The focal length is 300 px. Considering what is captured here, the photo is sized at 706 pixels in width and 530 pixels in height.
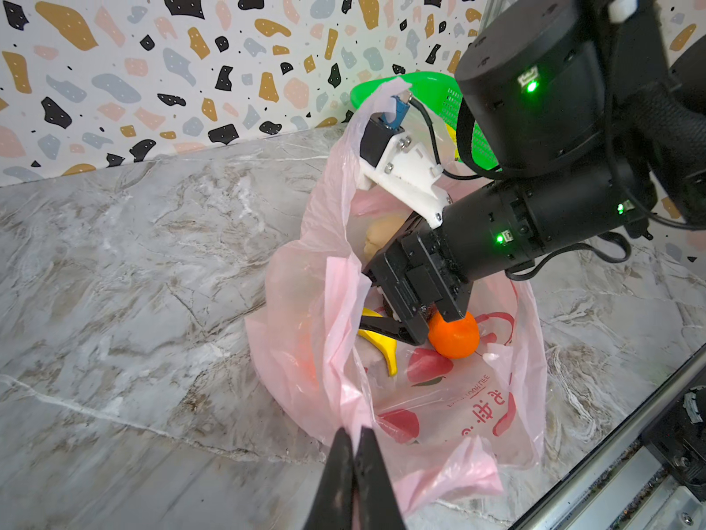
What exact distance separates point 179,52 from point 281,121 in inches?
8.23

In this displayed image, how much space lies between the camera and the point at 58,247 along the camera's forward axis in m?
0.434

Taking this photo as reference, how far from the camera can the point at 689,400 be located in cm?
34.2

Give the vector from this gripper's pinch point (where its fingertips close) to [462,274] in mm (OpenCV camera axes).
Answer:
(77, -48, 120)

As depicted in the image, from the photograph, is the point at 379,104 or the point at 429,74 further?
the point at 429,74

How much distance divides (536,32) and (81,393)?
0.469m

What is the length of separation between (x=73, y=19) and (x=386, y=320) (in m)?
0.595

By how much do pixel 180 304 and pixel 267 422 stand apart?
18.9cm

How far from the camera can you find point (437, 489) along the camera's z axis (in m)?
0.117

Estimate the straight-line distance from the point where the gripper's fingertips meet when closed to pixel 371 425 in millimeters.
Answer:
11

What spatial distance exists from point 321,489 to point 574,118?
17.1 centimetres

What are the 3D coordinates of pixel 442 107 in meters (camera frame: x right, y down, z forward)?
(0.206, -0.333, 0.694)

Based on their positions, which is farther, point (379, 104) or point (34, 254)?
point (34, 254)

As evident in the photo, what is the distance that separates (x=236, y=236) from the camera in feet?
1.550

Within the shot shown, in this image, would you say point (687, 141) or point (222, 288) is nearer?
point (687, 141)

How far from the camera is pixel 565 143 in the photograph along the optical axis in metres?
0.143

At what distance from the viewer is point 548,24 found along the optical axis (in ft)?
0.405

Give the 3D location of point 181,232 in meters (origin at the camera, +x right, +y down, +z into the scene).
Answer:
(-0.265, -0.046, 0.469)

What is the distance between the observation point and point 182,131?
60.1 cm

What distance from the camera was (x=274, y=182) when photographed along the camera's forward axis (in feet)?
1.834

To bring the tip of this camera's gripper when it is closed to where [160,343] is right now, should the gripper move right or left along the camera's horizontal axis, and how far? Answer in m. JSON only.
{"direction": "left", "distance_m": 0.232}

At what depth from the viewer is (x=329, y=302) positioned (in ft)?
0.421

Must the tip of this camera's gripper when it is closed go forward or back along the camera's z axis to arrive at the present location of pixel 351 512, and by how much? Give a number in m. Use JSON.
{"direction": "back", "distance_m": 0.026}

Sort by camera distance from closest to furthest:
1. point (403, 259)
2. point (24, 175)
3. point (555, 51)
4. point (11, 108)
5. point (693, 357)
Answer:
point (555, 51), point (403, 259), point (693, 357), point (11, 108), point (24, 175)

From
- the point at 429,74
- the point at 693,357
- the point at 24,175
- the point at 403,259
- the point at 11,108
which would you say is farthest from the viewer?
the point at 429,74

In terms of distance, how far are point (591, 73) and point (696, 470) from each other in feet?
1.389

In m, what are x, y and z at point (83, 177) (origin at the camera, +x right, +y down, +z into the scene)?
(-0.462, -0.139, 0.530)
